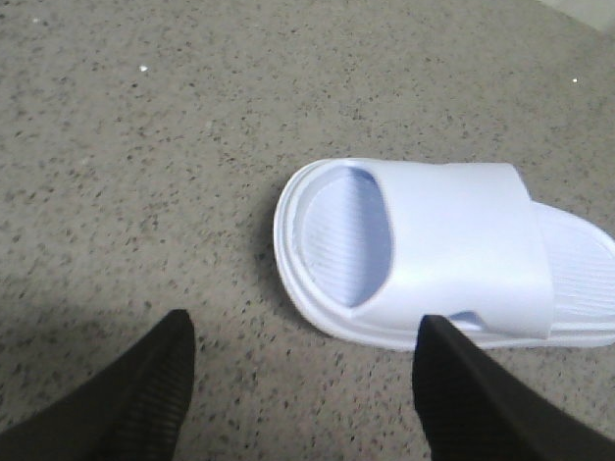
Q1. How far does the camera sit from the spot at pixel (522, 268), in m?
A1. 0.222 meters

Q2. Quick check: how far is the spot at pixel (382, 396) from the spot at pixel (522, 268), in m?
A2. 0.087 meters

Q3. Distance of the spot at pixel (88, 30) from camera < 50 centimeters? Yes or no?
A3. Yes

